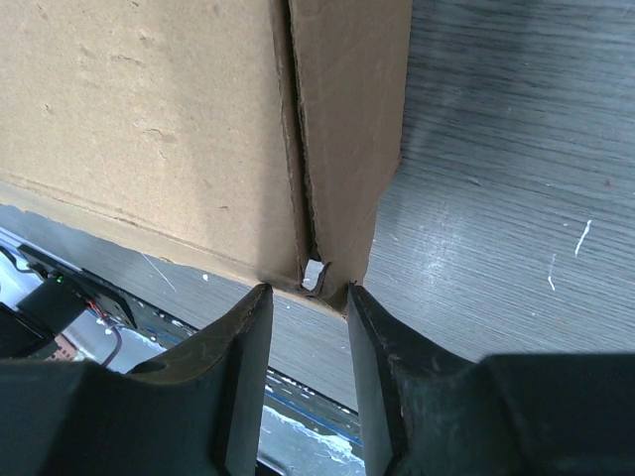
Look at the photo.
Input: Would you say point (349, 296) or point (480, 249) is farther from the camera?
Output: point (480, 249)
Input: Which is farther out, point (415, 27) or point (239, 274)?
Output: point (239, 274)
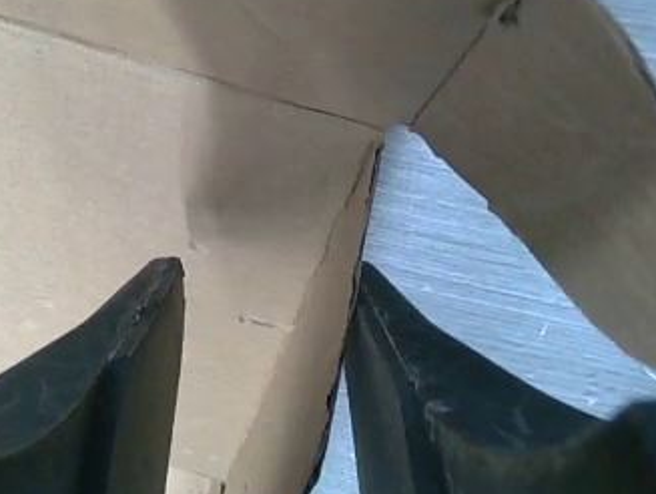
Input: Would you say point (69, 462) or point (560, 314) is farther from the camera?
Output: point (560, 314)
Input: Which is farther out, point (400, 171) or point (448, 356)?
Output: point (400, 171)
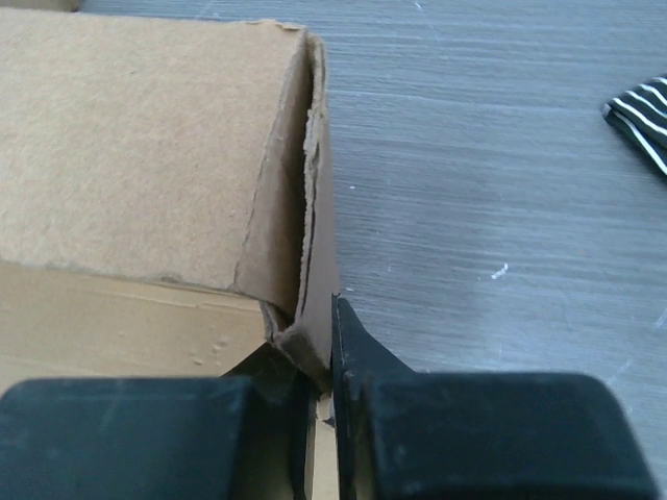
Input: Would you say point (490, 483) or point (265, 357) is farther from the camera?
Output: point (265, 357)
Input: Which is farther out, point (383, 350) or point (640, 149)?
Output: point (640, 149)
